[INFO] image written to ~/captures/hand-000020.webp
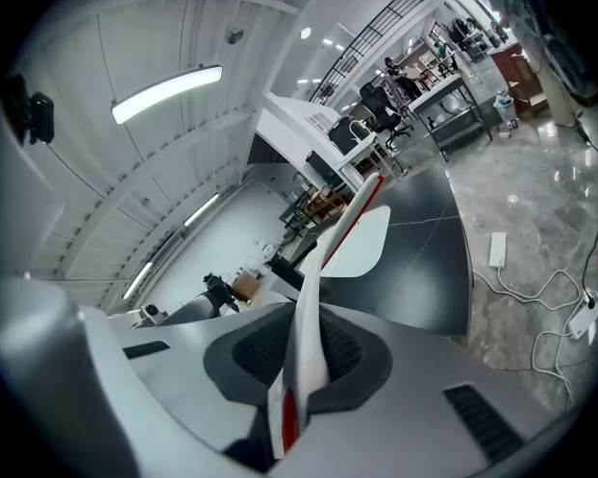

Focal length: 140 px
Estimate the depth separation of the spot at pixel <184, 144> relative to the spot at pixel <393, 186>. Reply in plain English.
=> About 3.8 feet further away.
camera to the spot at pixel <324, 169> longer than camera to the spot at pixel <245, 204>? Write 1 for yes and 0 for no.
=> 0
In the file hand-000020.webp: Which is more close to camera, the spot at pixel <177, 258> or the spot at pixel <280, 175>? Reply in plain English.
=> The spot at pixel <177, 258>, I think.
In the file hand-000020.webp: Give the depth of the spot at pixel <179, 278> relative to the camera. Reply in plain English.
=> 12.4 feet from the camera.
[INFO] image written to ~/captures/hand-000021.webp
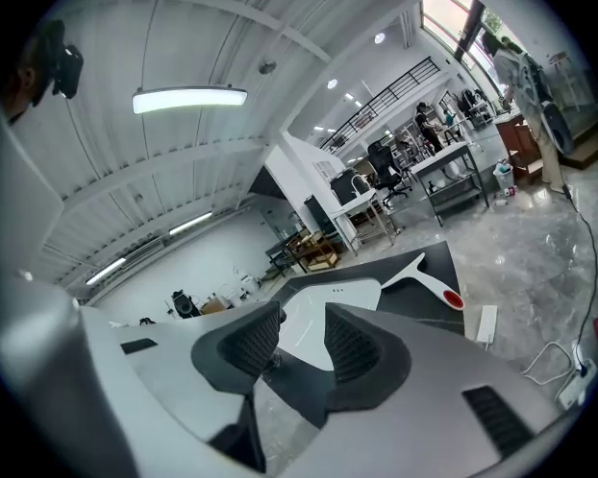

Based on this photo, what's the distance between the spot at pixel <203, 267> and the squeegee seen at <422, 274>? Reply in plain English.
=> The distance is about 16.7 feet.
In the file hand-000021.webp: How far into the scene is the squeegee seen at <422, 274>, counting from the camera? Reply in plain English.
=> Close to 0.9 feet.
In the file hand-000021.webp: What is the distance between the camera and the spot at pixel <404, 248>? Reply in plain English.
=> The camera is 5.4 feet from the spot at pixel <404, 248>.
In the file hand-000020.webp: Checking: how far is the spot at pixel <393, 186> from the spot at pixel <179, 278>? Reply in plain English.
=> They're about 17.9 feet apart.
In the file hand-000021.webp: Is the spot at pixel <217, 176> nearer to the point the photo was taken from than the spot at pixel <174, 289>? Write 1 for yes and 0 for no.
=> 1
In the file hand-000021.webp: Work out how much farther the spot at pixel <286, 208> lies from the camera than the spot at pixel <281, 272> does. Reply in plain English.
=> It's 4.3 feet deeper.
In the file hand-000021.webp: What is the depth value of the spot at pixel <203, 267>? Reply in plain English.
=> Around 13.4 feet.
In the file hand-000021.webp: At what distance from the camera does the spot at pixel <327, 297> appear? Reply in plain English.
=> Maybe 1.7 feet.
